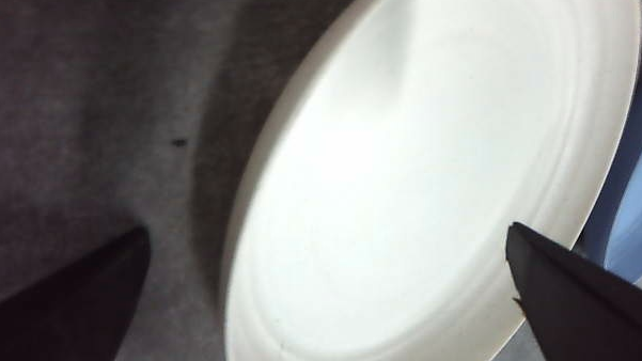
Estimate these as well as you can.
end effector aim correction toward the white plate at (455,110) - 4.5 cm right, then 1.3 cm up
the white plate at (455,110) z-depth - 17.6 cm
